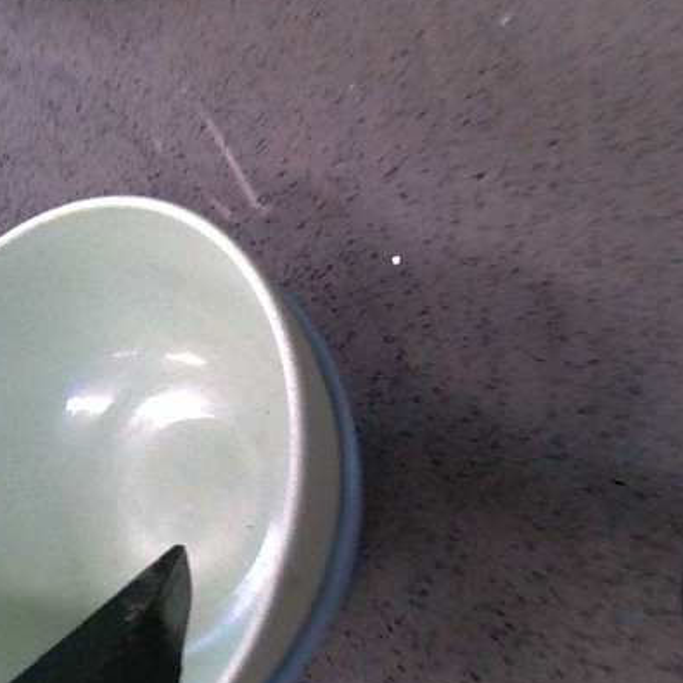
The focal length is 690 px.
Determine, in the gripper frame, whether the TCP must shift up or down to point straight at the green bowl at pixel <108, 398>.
It's down in the gripper's frame.

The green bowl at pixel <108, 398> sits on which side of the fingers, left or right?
That's left.

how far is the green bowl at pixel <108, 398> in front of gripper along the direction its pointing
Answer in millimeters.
113 millimeters from the fingertips.

